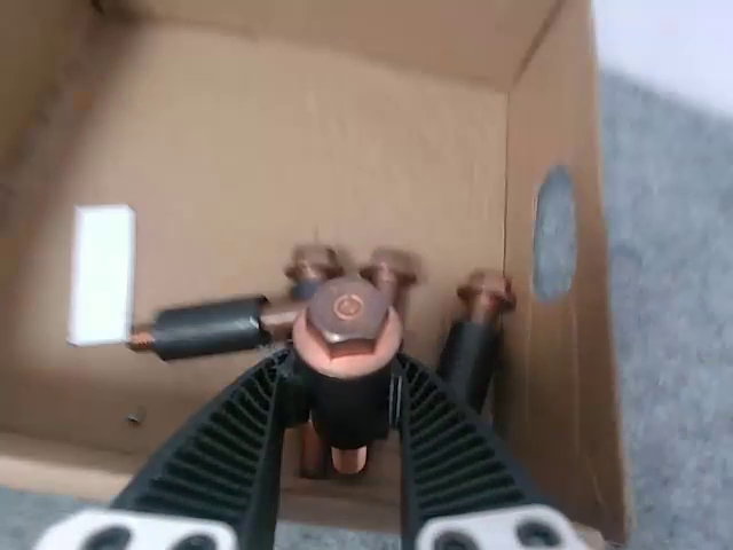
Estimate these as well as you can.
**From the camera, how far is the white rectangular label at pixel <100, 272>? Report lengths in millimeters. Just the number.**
208

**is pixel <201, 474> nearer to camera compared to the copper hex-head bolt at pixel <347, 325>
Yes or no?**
yes

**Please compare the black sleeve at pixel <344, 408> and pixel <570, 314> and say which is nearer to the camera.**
black sleeve at pixel <344, 408>

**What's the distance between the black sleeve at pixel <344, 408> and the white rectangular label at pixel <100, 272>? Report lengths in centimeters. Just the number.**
13.7

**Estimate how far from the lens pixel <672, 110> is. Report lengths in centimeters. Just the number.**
27.2

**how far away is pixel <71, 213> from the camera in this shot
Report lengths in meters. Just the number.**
0.215

